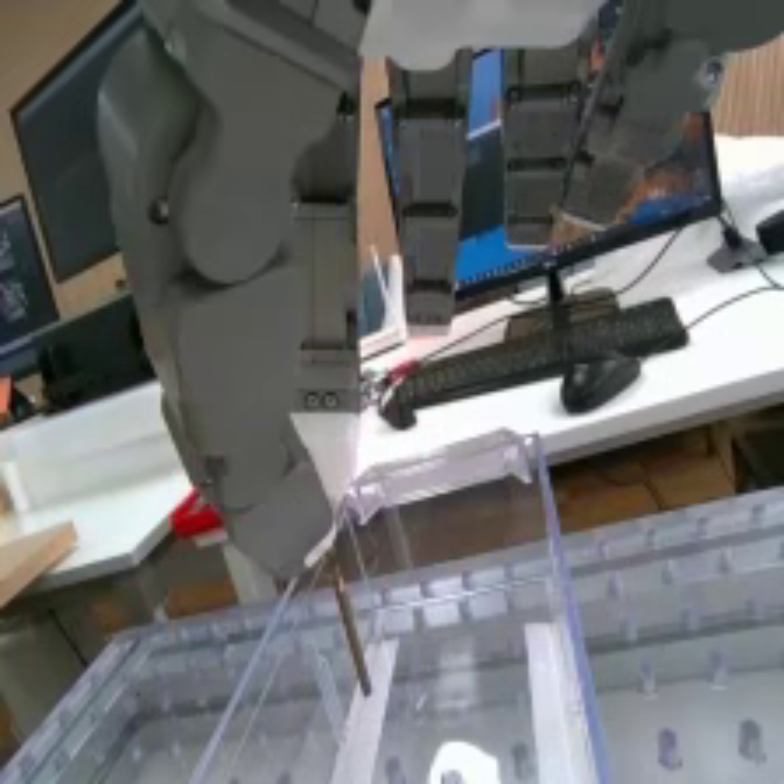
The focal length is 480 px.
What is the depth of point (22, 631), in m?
1.535
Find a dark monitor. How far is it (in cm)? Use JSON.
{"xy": [54, 127], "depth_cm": 110.9}
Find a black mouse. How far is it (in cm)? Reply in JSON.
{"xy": [586, 386], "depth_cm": 55.3}
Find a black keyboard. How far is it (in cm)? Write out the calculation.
Position in the image: (652, 327)
Opposite edges: (384, 405), (676, 319)
Size in the image = sqrt((676 - 384)^2 + (405 - 319)^2) = 304 px
Real size: about 42.9 cm
Depth = focal length * real size / size in the image = 480 * 42.9 / 304 = 67.7 cm
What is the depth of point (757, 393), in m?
0.498
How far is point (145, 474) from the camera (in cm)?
100.5
